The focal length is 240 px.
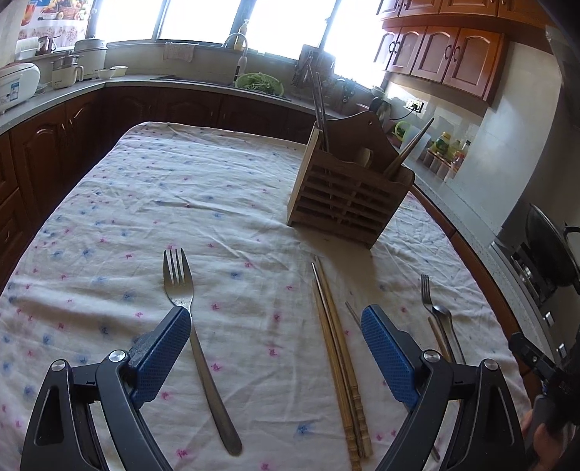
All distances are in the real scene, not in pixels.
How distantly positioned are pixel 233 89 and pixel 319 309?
117.5 cm

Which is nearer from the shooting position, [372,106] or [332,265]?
[332,265]

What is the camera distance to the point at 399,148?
111.1 centimetres

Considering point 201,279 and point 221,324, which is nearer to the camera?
point 221,324

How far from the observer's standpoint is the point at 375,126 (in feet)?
1.003

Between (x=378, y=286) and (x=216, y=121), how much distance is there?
117.1 centimetres

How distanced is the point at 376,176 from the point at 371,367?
22.5cm

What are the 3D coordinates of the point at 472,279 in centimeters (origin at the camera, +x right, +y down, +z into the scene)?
(40.8, 9.2, 40.8)

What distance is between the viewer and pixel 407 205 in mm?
583

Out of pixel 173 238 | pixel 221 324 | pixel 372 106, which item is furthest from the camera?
pixel 372 106

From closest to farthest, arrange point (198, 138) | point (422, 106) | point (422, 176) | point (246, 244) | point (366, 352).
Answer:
point (366, 352) → point (246, 244) → point (198, 138) → point (422, 176) → point (422, 106)

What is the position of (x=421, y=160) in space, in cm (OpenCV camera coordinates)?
(73.0, -41.7, 112.6)

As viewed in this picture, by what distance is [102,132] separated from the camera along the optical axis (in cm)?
96.2

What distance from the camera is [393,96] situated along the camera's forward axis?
1.641m

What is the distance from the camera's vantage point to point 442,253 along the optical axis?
444 mm

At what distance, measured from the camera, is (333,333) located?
218 millimetres

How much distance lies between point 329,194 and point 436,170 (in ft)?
3.345

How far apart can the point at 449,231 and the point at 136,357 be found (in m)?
0.742

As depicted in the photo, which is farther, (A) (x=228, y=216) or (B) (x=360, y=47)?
(B) (x=360, y=47)

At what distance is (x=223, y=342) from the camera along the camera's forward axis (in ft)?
0.579

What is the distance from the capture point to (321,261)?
296 mm

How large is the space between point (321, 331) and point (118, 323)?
0.611ft

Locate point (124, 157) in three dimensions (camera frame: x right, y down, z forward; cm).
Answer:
(-30.1, -14.8, 34.3)
